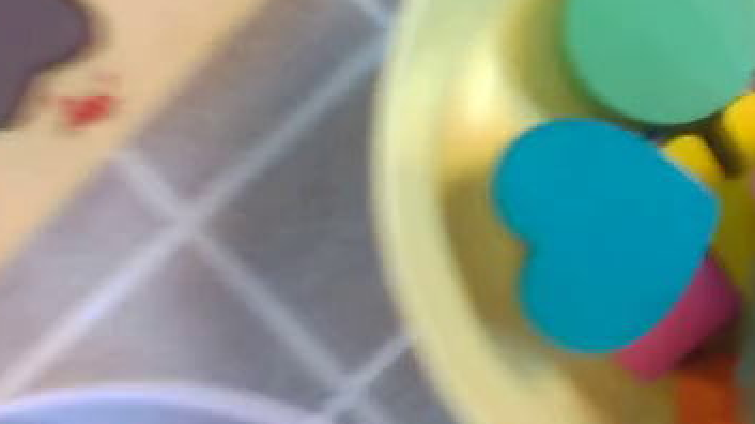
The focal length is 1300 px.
> The green disc at (664, 9) never gets reached by a sideways scan starting at the image centre if the scan goes which way, left or right?
left
> If you covered the right half of this photo with your hand, would most of the green disc at (664, 9) still be visible?
no
